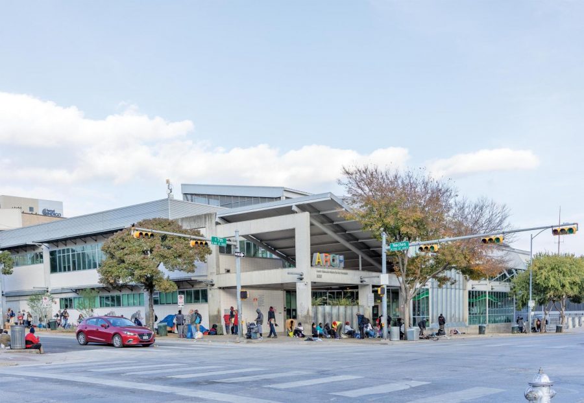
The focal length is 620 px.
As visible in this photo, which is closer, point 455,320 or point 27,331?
point 27,331

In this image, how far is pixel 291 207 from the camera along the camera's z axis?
40719 millimetres

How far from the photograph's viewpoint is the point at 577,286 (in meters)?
59.4

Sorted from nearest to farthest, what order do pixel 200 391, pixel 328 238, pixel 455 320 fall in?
pixel 200 391, pixel 328 238, pixel 455 320

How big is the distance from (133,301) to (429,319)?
1018 inches

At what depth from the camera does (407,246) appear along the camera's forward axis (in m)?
33.5

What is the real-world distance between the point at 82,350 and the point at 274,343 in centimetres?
992

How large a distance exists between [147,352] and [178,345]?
21.8ft

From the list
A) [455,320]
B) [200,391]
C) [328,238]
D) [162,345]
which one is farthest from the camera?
[455,320]

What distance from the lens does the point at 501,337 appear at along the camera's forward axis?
41594 millimetres

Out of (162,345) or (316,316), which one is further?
(316,316)

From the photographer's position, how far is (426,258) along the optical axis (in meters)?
39.7

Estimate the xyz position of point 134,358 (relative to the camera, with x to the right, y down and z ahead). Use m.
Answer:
(-5.64, 5.64, 22.19)

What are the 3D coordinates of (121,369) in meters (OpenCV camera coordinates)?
(-4.85, 4.79, 17.62)

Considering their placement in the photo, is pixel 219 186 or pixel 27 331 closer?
pixel 27 331

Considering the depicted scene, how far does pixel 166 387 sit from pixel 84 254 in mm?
43429

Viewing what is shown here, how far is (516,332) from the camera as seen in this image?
56.1 m

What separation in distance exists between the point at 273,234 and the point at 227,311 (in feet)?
20.6

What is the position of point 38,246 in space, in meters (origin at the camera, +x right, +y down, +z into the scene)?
(-24.23, 4.31, 59.19)

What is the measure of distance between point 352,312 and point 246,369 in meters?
26.8

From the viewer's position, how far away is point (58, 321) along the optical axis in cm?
5197

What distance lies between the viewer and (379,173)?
38.6 meters

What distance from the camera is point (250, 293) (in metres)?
44.2
